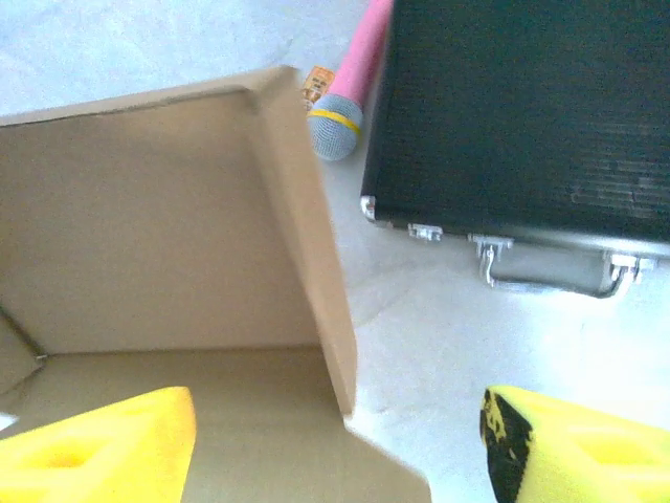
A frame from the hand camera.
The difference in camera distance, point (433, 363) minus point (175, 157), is 19.2 centimetres.
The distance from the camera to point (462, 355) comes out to 34.4 centimetres.
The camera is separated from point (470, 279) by 34.8 centimetres.
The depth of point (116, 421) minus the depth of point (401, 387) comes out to -28.0 centimetres.
